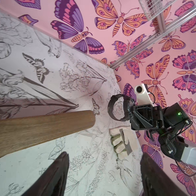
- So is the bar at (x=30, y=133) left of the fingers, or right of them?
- Left
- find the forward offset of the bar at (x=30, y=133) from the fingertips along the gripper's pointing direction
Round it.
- 8 cm
